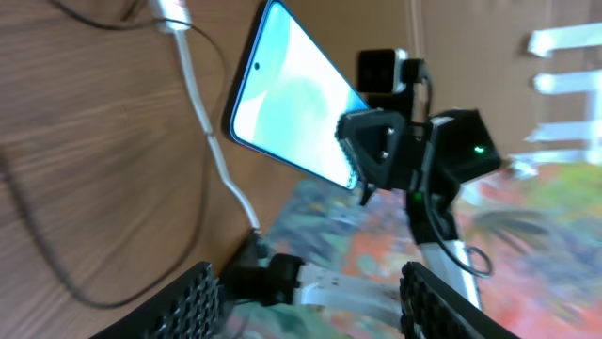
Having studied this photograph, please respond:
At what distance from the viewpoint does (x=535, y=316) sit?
1119 millimetres

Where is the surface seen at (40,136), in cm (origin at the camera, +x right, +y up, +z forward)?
(-29.7, 3.9, 34.5)

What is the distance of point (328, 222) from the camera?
1.208 metres

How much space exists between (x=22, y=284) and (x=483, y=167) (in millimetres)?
511

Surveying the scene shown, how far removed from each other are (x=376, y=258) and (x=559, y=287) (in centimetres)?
61.8

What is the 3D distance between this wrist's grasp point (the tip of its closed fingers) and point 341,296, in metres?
0.485

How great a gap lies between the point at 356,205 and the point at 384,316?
0.637 m

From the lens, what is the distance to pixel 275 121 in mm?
171

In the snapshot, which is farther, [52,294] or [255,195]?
[255,195]

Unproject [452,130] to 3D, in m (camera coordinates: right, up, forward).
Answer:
(0.161, 0.042, 0.324)

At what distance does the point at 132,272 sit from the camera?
0.437m

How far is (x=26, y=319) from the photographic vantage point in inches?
12.49

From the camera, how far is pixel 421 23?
0.823m

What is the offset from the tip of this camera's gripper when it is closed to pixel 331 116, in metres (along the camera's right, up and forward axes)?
(0.022, 0.072, 0.123)

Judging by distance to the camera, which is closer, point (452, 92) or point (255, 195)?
point (255, 195)

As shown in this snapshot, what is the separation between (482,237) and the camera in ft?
3.435

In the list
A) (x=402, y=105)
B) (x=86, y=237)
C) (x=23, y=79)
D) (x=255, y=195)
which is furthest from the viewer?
(x=255, y=195)

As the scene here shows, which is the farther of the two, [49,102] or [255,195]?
[255,195]

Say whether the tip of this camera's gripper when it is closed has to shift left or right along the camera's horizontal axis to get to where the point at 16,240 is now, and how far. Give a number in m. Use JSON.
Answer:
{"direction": "left", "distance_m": 0.296}

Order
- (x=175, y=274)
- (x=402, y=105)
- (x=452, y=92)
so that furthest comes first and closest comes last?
(x=452, y=92)
(x=175, y=274)
(x=402, y=105)

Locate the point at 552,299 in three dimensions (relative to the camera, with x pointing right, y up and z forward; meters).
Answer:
(0.891, -0.460, 1.072)

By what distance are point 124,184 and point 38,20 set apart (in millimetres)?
220

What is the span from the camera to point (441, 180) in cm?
35.4

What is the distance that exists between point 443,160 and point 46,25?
1.608 ft

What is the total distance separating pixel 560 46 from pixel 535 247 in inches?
24.86

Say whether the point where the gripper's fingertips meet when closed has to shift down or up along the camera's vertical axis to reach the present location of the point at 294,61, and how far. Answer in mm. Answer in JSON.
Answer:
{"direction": "up", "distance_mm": 96}

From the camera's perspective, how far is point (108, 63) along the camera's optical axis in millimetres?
435
